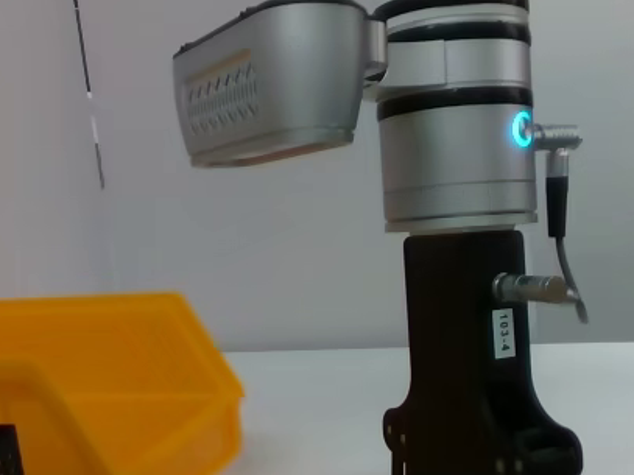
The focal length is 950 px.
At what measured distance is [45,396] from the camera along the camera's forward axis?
0.421 metres

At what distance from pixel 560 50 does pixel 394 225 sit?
2187mm

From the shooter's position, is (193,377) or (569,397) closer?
(193,377)

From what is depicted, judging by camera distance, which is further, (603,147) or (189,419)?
(603,147)

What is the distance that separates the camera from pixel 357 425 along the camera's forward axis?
2.101ft

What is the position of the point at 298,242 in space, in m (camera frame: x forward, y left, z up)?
(0.855, 0.017, -0.004)

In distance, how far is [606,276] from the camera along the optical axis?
2.424 metres

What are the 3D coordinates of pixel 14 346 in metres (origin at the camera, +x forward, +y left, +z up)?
(0.572, 0.183, -0.066)

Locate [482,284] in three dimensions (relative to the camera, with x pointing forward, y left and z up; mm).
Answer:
(313, -54, -15)

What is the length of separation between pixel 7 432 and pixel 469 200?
0.628 ft

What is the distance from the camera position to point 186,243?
88.2 centimetres

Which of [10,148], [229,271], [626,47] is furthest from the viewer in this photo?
[626,47]

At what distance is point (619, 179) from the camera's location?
7.810 feet

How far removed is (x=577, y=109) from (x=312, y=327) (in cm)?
170.6

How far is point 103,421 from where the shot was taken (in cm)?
55.6

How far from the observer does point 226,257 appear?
0.874 m

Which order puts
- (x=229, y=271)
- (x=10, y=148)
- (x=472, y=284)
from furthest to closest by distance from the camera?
(x=229, y=271) > (x=10, y=148) > (x=472, y=284)

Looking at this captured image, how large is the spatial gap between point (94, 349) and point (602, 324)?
2083 millimetres

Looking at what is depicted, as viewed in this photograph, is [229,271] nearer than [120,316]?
No

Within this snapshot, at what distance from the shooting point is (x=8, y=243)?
76.5 cm

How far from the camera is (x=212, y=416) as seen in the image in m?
0.503

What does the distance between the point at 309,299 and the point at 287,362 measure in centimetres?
6.7

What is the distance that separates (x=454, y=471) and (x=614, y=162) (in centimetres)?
218.3
